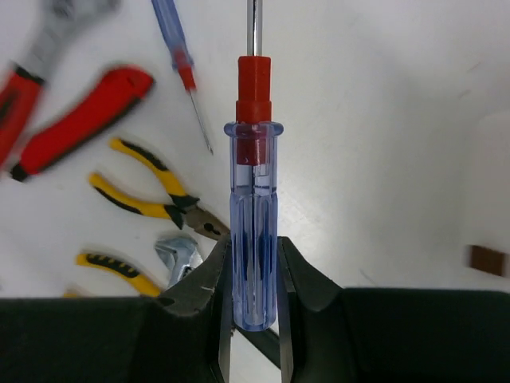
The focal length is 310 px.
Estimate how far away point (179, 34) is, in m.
0.281
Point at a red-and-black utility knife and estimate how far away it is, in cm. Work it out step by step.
Location: (123, 87)
Edge pixels: (18, 180), (142, 69)
Span in pixels = √((142 − 18)² + (180 − 69)²) = 166 px
Actual span ≈ 15.4 cm
Depth = focal length × actual span ÷ span in pixels = 310 × 15.4 ÷ 166 = 28.8 cm
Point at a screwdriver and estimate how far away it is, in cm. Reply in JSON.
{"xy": [167, 27], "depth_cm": 27.8}
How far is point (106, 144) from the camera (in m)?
0.294
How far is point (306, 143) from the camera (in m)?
0.303
